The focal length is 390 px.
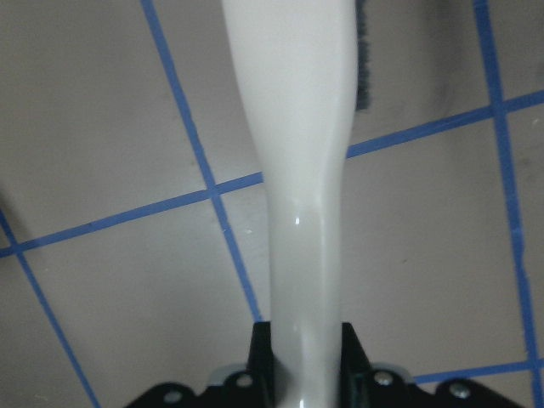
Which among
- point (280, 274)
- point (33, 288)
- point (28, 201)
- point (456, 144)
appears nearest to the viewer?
point (280, 274)

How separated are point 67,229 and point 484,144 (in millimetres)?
398

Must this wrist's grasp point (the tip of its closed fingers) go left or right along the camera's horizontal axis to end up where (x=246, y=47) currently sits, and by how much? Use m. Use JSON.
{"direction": "left", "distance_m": 0.020}

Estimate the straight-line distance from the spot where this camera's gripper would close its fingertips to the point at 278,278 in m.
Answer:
0.050

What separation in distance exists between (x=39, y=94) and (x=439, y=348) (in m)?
0.444

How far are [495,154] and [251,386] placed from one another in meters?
0.287

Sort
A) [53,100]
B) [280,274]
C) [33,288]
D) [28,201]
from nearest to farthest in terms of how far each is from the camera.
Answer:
[280,274], [53,100], [28,201], [33,288]

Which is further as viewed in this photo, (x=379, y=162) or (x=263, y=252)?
(x=263, y=252)

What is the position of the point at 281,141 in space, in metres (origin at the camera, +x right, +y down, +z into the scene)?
(0.001, -0.018, 0.117)

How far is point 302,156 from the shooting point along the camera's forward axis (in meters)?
0.116

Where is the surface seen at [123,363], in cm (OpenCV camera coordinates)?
(-17.6, 18.6, 44.9)

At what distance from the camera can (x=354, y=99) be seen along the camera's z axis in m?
0.118

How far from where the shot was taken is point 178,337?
16.67 inches

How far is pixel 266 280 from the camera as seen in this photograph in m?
0.384

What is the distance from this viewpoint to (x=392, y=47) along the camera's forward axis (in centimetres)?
30.2

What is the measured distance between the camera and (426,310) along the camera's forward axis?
0.366 meters

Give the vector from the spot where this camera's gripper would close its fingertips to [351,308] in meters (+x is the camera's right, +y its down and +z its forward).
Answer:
(0.061, 0.044, 0.219)

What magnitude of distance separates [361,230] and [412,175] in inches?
2.57

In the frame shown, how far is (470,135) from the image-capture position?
312 millimetres

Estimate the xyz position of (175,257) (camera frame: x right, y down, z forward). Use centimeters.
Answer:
(-10.1, 5.7, 39.3)

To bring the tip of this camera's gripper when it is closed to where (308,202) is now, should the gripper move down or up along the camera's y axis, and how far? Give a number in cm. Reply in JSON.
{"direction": "up", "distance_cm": 6.0}

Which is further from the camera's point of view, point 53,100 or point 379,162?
point 53,100

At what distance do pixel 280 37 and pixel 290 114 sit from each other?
2.1 centimetres

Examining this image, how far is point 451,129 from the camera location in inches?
12.32

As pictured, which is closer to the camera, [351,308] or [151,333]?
[351,308]

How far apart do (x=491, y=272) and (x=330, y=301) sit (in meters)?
0.280

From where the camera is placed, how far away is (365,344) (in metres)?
0.388
